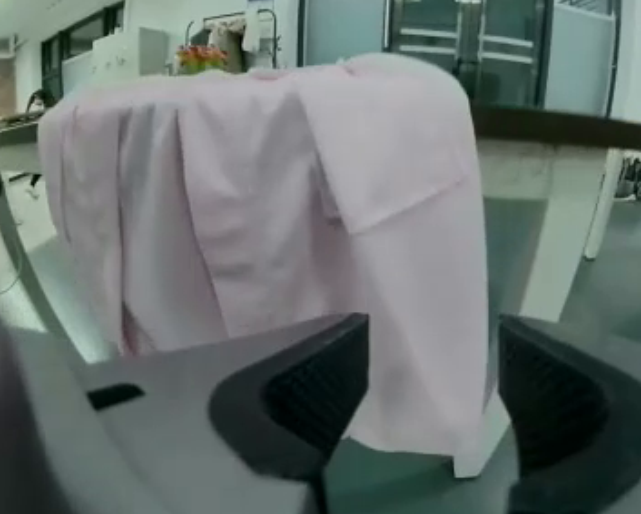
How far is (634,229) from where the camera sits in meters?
1.07

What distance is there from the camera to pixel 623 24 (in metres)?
0.90

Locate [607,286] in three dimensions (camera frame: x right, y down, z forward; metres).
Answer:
(1.264, 0.233, 0.835)

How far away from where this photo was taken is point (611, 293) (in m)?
0.80

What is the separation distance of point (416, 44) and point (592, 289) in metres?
2.55

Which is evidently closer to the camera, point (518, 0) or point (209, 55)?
point (209, 55)

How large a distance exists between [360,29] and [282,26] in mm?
774

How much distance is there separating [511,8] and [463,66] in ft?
2.61

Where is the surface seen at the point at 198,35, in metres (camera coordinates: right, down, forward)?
(-1.281, -1.852, 2.077)

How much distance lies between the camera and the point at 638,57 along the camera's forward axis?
0.93m

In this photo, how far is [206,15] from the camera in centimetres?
228.8

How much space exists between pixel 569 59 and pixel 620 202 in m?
1.61

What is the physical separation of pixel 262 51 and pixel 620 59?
3718 mm

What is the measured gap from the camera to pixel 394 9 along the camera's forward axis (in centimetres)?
189.3

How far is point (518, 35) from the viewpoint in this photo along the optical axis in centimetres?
156.1

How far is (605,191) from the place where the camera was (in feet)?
2.62

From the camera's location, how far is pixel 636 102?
116.7 cm

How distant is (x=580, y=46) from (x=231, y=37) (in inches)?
135.42

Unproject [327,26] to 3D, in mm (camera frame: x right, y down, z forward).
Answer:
(-109, -2277, 2242)
